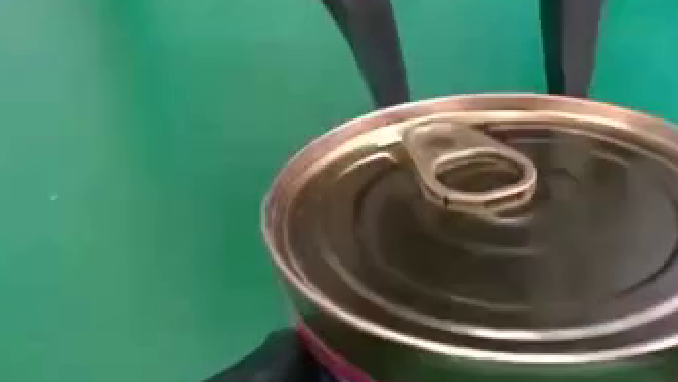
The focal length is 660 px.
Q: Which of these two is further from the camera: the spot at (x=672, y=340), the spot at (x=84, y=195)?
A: The spot at (x=84, y=195)
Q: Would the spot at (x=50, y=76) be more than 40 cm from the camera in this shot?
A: No
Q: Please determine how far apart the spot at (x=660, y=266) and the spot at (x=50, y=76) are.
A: 24.8 cm
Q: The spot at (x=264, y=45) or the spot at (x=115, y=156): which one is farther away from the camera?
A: The spot at (x=264, y=45)
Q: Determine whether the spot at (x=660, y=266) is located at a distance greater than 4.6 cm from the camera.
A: Yes
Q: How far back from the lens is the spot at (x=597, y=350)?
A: 7.7 cm
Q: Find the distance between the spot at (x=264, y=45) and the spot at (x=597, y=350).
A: 24.1 cm
